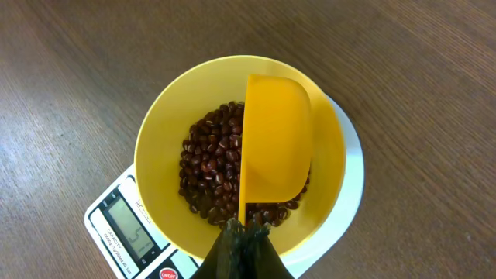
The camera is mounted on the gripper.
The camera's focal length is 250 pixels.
Which way should I slide the crop box to centre the scale @ (142, 256), right or left?
=> Left
Would a gripper starting at the right edge of the image have more or less risk of hitting the scale @ (142, 256) than one at the left edge?
=> Less
